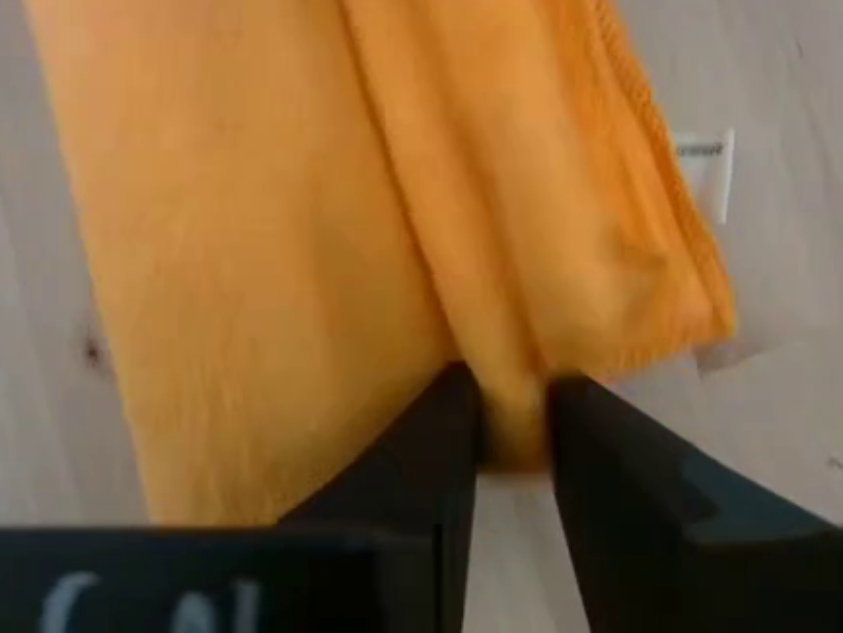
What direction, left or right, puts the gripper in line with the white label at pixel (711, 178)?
right
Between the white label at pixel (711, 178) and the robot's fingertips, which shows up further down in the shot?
the robot's fingertips
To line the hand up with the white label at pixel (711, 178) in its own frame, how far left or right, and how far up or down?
right 4.4 centimetres and up 2.9 centimetres
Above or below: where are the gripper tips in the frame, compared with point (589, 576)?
above
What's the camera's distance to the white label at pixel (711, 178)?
13.9 centimetres
